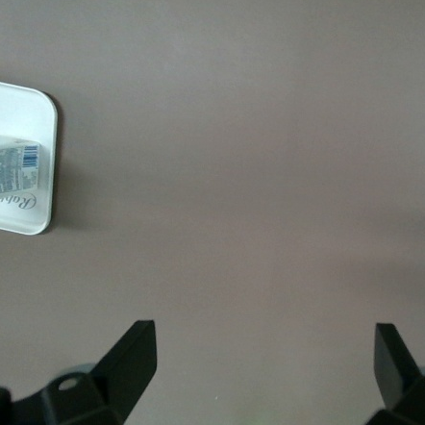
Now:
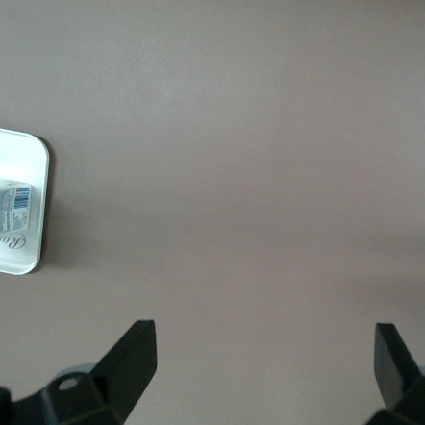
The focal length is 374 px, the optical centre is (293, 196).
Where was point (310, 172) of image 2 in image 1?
[327, 134]
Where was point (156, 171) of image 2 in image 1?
[167, 131]
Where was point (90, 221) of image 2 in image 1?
[100, 182]
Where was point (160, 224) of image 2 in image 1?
[171, 186]
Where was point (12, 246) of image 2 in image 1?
[22, 206]
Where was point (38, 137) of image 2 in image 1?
[45, 93]
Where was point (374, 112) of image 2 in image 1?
[398, 71]
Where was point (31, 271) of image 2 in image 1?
[41, 232]
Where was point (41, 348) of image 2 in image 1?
[54, 309]
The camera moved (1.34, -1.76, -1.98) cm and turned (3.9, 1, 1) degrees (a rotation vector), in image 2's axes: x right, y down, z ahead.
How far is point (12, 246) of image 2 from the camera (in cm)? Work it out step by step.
In image 1: (22, 206)
Lens distortion: too large to triangulate
Estimated depth ≈ 56.8 cm
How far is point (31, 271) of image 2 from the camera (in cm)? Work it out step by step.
In image 1: (41, 232)
Lens distortion: small
Corrected for the turn = (41, 232) rotated by (-3.9, -1, -1) degrees = (30, 263)
Shift in y = 263 − 271 = -8 px, too small to triangulate
Estimated depth ≈ 58.2 cm
